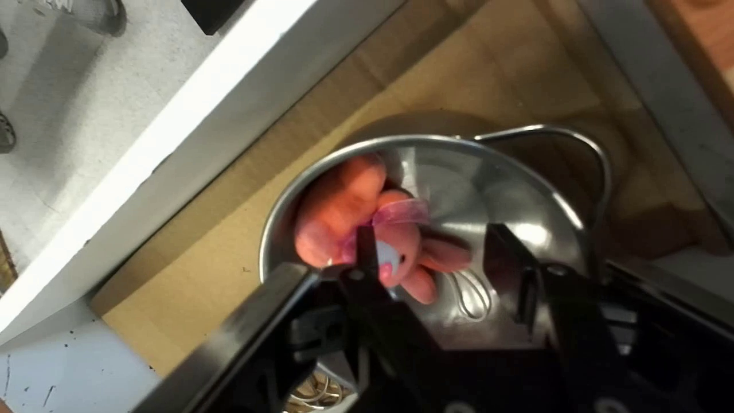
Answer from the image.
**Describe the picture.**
A robot gripper reaches over a shiny metal pot holding a pink stuffed bunny, with cardboard beneath it and a floor visible beyond a white edge.

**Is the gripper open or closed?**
It is open.

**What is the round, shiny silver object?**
It is a metal pot or bowl with a wire handle.

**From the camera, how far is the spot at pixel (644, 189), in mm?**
163

